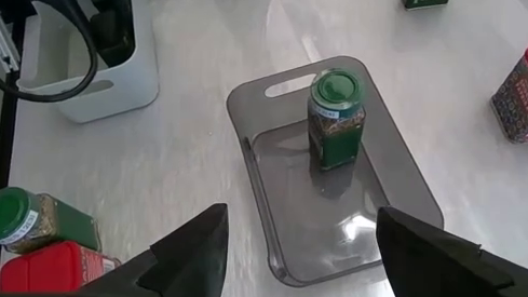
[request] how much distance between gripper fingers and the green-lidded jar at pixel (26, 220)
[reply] 27 centimeters.
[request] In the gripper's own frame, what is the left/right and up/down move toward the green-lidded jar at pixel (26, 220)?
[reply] Left: 21 centimeters / down: 9 centimeters.
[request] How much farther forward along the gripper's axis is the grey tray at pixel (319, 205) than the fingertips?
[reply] 23 centimeters.
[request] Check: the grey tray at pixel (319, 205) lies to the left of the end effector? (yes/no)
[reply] No.
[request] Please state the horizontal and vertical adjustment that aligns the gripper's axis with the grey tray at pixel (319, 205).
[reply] Right: 4 centimeters / down: 12 centimeters.
